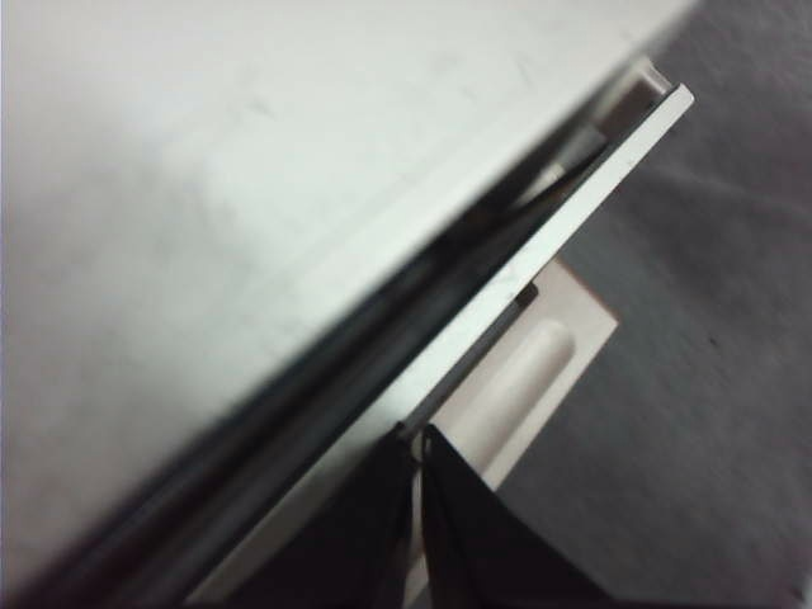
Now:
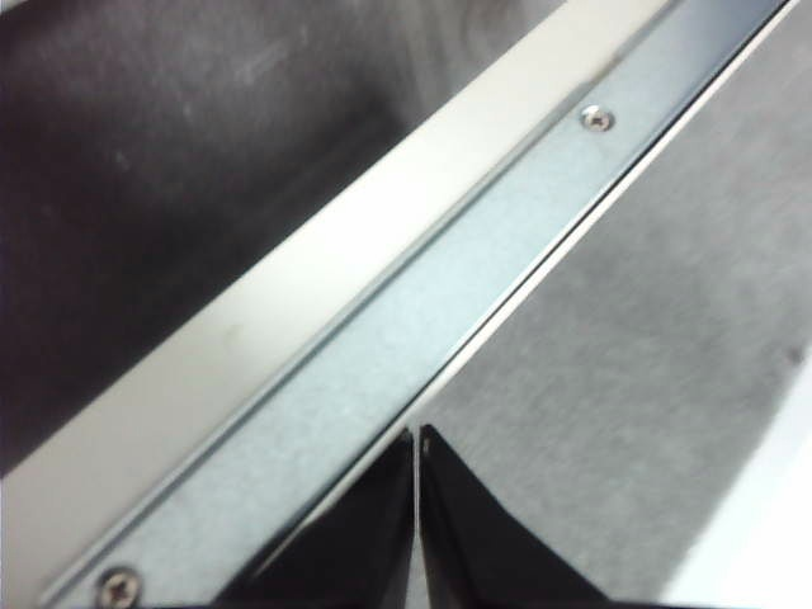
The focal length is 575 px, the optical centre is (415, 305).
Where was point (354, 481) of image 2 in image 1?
on the gripper
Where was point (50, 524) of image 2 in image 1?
out of view
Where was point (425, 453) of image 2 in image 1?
on the gripper
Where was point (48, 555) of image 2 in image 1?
out of view
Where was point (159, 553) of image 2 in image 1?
out of view
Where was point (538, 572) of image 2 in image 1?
on the gripper
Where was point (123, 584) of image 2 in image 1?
out of view
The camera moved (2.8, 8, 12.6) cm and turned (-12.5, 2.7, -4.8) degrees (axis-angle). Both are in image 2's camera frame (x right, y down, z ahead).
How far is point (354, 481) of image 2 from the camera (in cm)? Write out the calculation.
In image 1: it moves with the camera, so can't triangulate
Depth by eye ≈ 9.5 cm
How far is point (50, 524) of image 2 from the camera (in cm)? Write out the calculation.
In image 1: out of view, so can't triangulate
Depth by eye ≈ 9.6 cm
